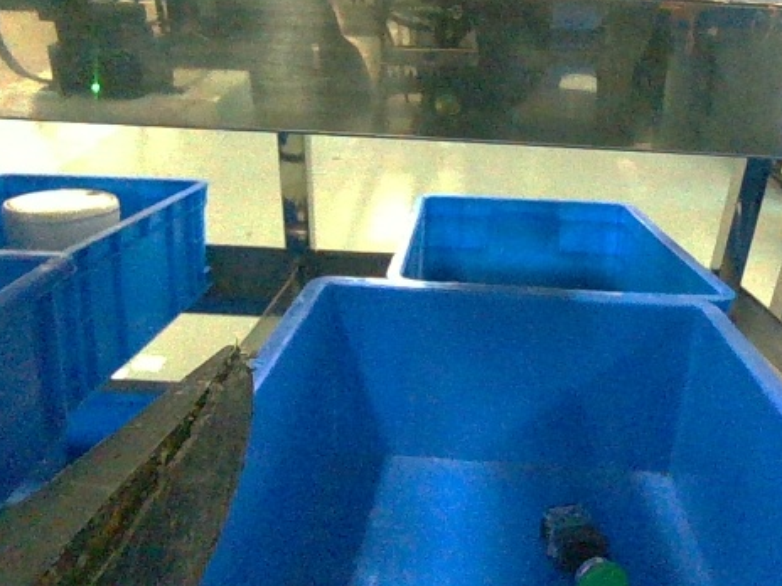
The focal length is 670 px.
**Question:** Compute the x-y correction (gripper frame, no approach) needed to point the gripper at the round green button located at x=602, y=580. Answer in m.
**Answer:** right: 0.079; down: 0.373

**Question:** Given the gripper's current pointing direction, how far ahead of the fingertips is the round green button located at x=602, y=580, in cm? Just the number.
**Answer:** 19.6

